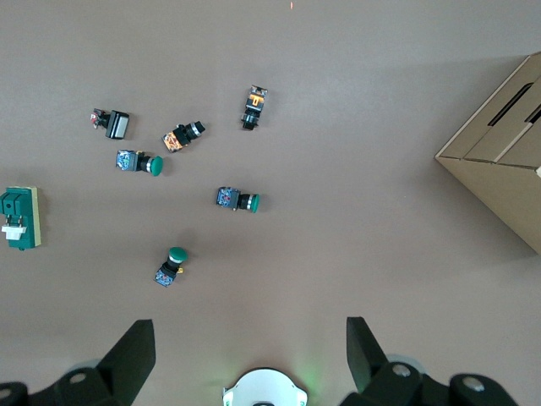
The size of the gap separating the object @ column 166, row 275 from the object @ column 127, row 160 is 14.6 centimeters.
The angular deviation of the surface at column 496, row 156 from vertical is 1°.
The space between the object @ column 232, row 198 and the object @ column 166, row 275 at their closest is 11.8 centimeters.
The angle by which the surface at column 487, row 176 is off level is 90°.
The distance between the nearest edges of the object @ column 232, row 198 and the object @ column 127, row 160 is 11.3 centimeters.
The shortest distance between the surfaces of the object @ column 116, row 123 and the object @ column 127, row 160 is 1.9 centimeters.
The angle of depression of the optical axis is 78°.
